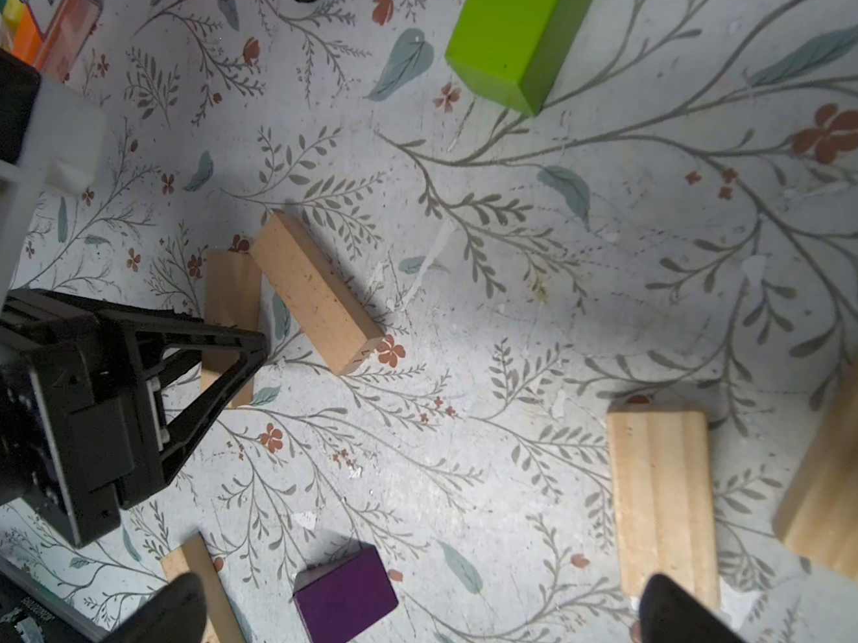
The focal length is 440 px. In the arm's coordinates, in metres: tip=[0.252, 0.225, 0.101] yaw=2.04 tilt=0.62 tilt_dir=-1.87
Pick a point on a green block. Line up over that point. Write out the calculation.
Green block: at (519, 29)
Where the gripper would land: (523, 470)
Offset right in the picture ≈ 0.006 m
Offset up in the picture ≈ 0.142 m
Picture right, in the arm's axes = (cos(yaw), sin(yaw)) = (cos(2.04), sin(2.04)) = (-0.452, 0.892)
Picture up, in the arm's axes = (-sin(yaw), cos(yaw)) = (-0.892, -0.452)
Move = offset right × picture right + offset up × picture up = 0.006 × (-0.452, 0.892) + 0.142 × (-0.892, -0.452) = (-0.129, -0.059) m
Target = tip + move = (0.252, 0.225) + (-0.129, -0.059) = (0.123, 0.166) m
Length of the move = √((-0.129)² + (-0.059)²) = 0.142 m
Lined up to begin with (within 0.02 m)? 0.142 ≥ 0.02, so no
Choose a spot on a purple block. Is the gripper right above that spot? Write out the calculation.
Purple block: at (347, 603)
Where the gripper would land: (523, 470)
Offset right in the picture ≈ -0.079 m
Offset up in the picture ≈ -0.065 m
Picture right, in the arm's axes = (cos(yaw), sin(yaw)) = (cos(2.04), sin(2.04)) = (-0.452, 0.892)
Picture up, in the arm's axes = (-sin(yaw), cos(yaw)) = (-0.892, -0.452)
Move = offset right × picture right + offset up × picture up = -0.079 × (-0.452, 0.892) + (-0.065) × (-0.892, -0.452) = (0.094, -0.041) m
Target = tip + move = (0.252, 0.225) + (0.094, -0.041) = (0.346, 0.184) m
Length of the move = √(0.094² + (-0.041)²) = 0.103 m
Lined up (within 0.02 m)? 0.103 ≥ 0.02, so no
